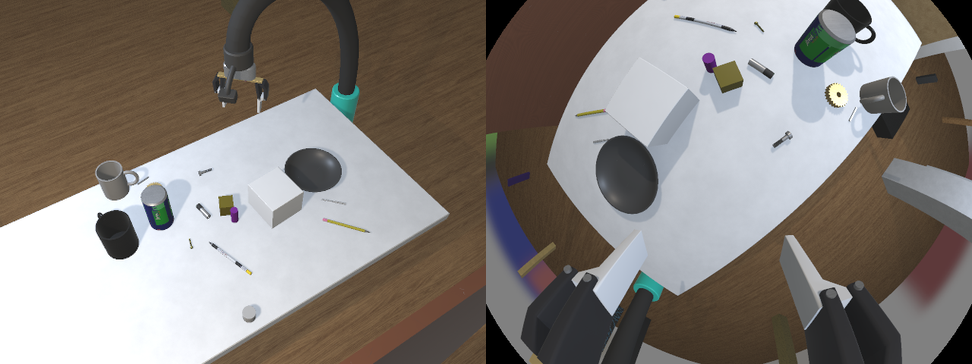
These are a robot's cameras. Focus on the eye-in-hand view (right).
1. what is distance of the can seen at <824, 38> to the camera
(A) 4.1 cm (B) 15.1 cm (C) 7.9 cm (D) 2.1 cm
B
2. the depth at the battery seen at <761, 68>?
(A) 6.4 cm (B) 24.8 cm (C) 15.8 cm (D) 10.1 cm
B
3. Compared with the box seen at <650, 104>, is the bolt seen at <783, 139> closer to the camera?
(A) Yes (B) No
B
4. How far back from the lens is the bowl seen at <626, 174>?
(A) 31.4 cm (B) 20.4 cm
A
